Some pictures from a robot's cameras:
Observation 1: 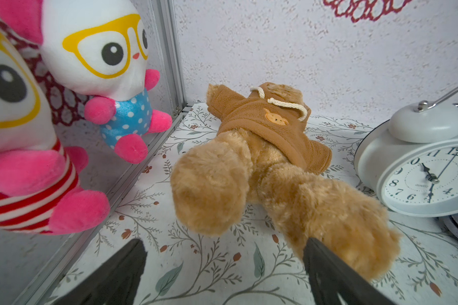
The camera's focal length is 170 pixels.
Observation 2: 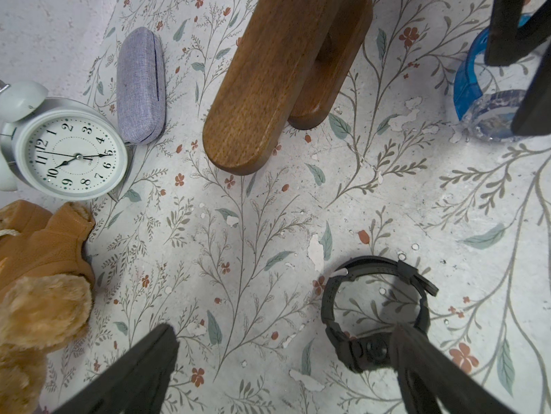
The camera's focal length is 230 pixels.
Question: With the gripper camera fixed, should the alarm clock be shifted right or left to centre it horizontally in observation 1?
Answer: left

